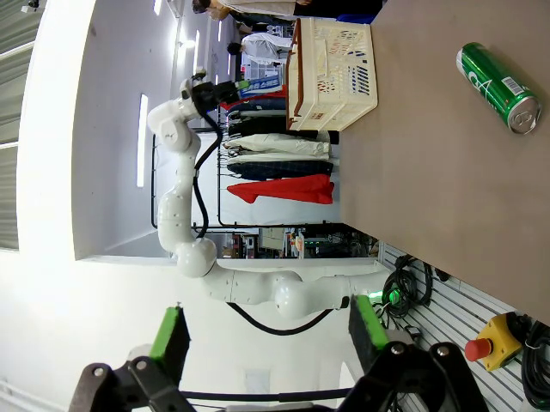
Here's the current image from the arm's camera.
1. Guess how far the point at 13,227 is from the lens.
The depth is 2.14 m.
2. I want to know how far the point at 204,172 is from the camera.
Roughly 2.77 m from the viewpoint.
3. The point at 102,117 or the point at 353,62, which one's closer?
That's the point at 353,62.
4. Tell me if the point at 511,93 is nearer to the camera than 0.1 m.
nope
